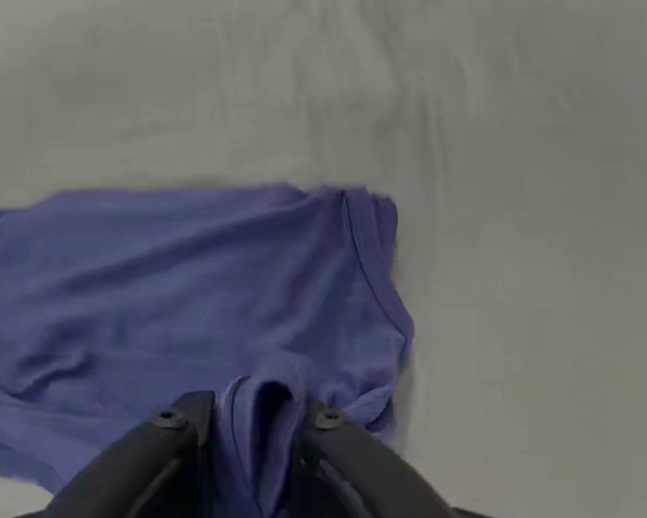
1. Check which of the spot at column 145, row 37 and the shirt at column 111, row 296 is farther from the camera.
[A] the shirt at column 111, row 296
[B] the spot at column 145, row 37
B
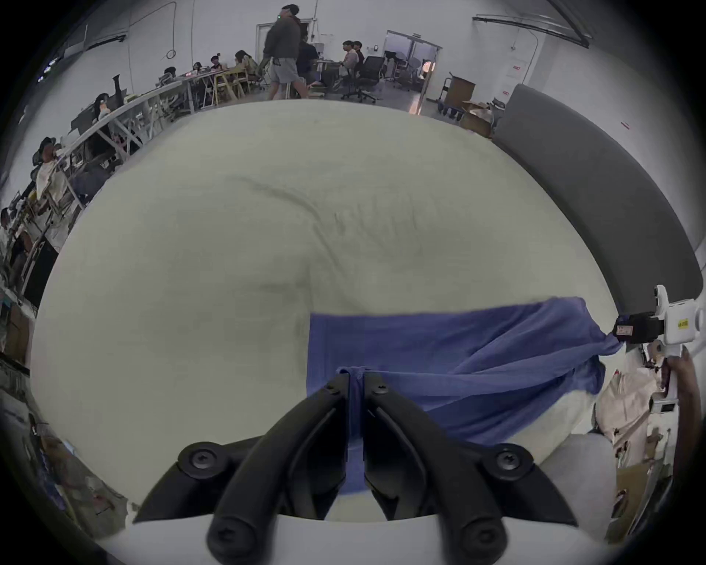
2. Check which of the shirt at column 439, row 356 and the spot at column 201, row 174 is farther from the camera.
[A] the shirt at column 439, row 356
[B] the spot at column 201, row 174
B
